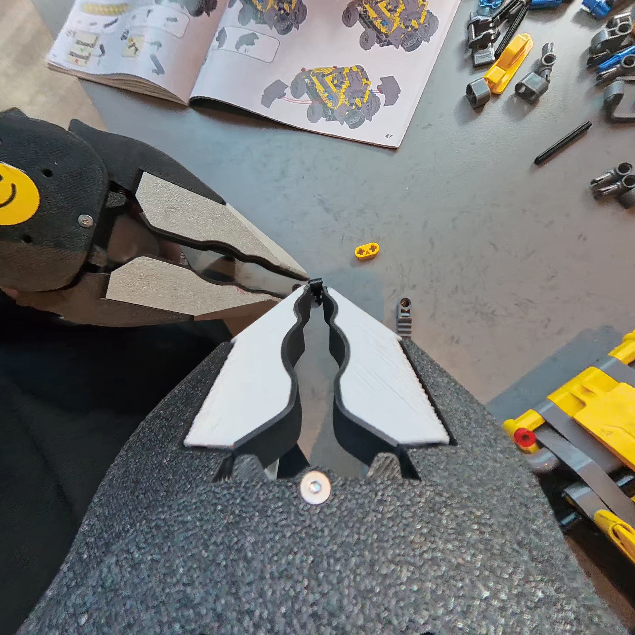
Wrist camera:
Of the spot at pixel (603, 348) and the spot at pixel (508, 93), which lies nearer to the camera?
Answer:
The spot at pixel (603, 348)
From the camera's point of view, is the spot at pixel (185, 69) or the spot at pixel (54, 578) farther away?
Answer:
The spot at pixel (185, 69)
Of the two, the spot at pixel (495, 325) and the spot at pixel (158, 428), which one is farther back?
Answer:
The spot at pixel (495, 325)
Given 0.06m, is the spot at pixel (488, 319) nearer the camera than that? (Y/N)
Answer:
N
